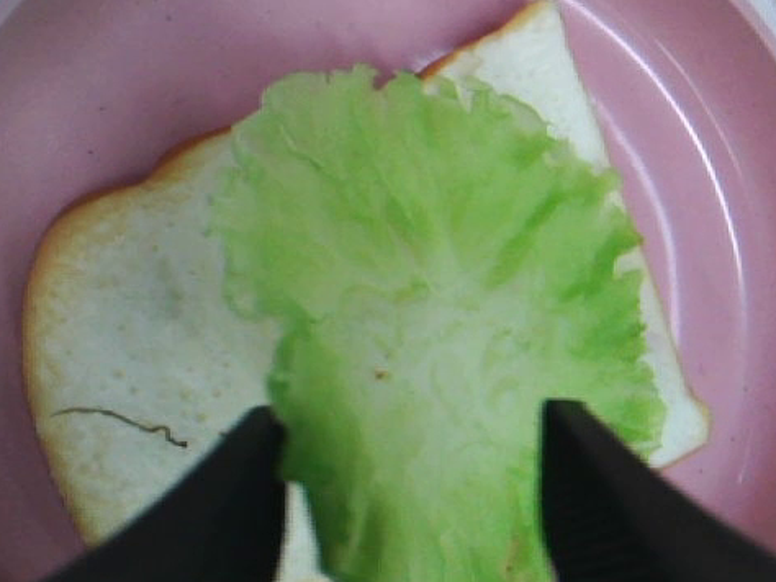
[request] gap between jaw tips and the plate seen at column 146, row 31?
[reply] About 10.5 cm from the plate seen at column 146, row 31.
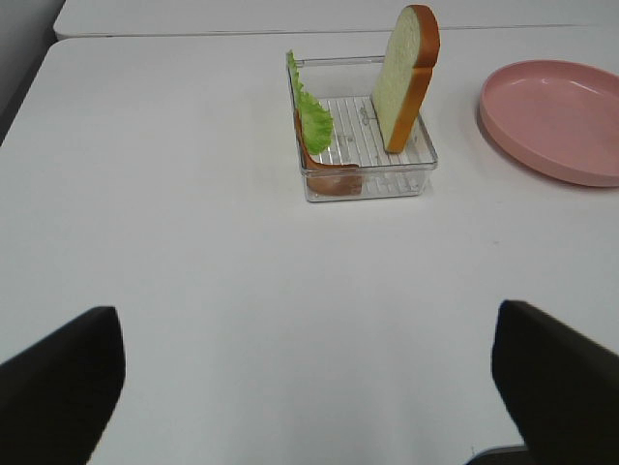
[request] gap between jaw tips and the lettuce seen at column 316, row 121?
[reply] About 42.0 cm from the lettuce seen at column 316, row 121.
